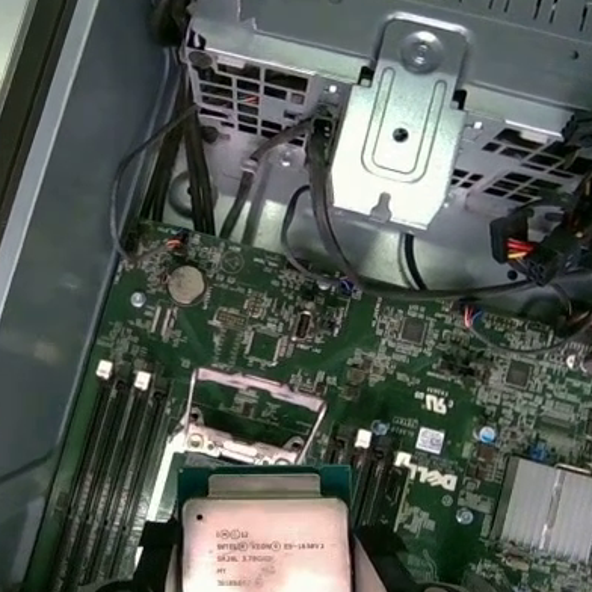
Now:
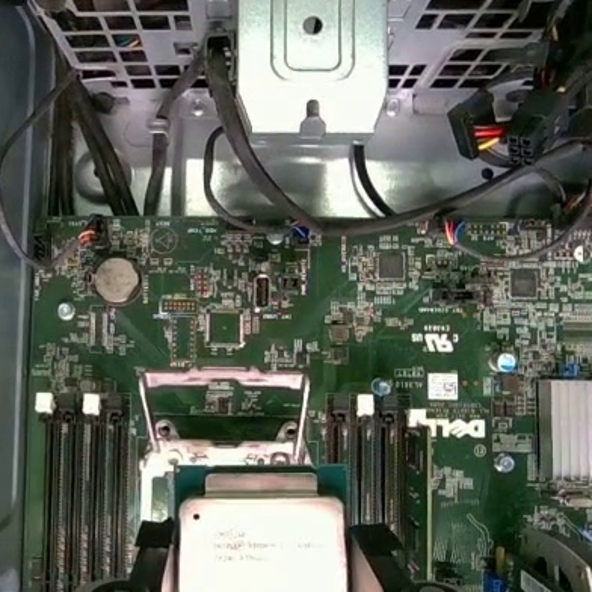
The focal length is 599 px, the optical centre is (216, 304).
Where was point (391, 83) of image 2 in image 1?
[452, 182]
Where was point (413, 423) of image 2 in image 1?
[398, 463]
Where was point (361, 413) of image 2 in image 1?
[358, 444]
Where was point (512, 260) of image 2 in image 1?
[514, 352]
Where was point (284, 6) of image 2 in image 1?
[382, 114]
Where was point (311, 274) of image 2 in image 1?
[346, 321]
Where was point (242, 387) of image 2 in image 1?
[268, 398]
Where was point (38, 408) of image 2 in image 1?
[98, 372]
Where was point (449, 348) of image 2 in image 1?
[443, 410]
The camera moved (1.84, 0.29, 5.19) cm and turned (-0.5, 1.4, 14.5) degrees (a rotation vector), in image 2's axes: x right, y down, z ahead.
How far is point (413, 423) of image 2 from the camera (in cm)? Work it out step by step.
In image 1: (398, 463)
Lens distortion: small
With the camera's turn undone = (398, 463) rotated by (0.5, -1.4, -14.5) degrees = (415, 408)
Shift in y = 408 - 423 = -15 px
Pixels from centre = 408 - 304 = 104 px
Depth = (focal length · move down - pixels from centre · move ahead) / shift = (599 · 0.29 - 104 · 5.19) / (-15) = (173.71 - 539.76) / (-15) = -366.05 / (-15) = 24.4 cm
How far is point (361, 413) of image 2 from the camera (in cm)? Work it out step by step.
In image 1: (358, 444)
Lens distortion: small
With the camera's turn undone = (358, 444) rotated by (0.5, -1.4, -14.5) degrees = (372, 400)
Shift in y = 400 - 413 = -13 px
Pixels from centre = 400 - 304 = 96 px
Depth = (focal length · move down - pixels from centre · move ahead) / shift = (599 · 0.29 - 96 · 5.19) / (-13) = (173.71 - 498.24) / (-13) = -324.53 / (-13) = 25.0 cm
